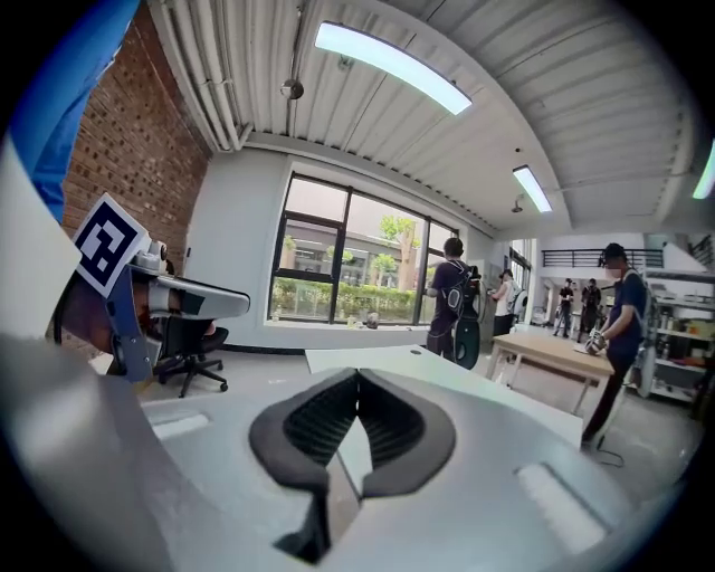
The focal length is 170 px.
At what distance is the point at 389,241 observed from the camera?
115.50 inches

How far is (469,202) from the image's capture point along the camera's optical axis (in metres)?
2.756

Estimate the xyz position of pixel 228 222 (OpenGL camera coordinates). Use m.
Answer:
(-1.660, 0.813, -1.736)

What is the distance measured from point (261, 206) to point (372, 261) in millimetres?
1882

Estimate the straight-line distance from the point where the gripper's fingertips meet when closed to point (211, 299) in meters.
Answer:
0.153

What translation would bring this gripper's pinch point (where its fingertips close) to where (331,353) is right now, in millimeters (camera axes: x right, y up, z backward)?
(-110, -222, -554)

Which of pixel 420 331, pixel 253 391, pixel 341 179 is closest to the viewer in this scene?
pixel 253 391

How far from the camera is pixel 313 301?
249.8 cm

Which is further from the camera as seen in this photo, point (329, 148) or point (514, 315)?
point (514, 315)

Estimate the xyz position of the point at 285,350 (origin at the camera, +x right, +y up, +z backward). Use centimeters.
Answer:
(-101.6, -86.7, -211.5)

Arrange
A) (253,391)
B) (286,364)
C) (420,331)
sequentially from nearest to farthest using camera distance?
1. (253,391)
2. (286,364)
3. (420,331)

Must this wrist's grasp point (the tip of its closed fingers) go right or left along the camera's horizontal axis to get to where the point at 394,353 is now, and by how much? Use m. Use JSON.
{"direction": "right", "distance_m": 0.169}

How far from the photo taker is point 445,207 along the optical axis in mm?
2823

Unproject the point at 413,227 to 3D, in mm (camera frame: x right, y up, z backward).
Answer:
(1060, 1167, -3098)

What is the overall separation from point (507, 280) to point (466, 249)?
110.5 cm

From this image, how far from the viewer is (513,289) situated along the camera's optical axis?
237.2 centimetres

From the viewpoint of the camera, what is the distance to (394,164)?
2.198 metres

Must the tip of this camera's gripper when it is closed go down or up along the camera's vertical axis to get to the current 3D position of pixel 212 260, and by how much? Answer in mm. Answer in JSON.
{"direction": "up", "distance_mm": 381}

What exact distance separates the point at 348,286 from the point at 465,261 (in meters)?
2.608

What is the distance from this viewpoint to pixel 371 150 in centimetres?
195.5

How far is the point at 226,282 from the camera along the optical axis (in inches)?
70.49

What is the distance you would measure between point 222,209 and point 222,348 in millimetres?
1795

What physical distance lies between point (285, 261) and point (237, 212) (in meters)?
0.931

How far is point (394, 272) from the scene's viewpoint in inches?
119.17

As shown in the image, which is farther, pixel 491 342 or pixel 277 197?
pixel 491 342

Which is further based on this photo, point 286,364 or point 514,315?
point 514,315

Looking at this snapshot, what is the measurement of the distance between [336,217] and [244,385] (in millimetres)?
2518
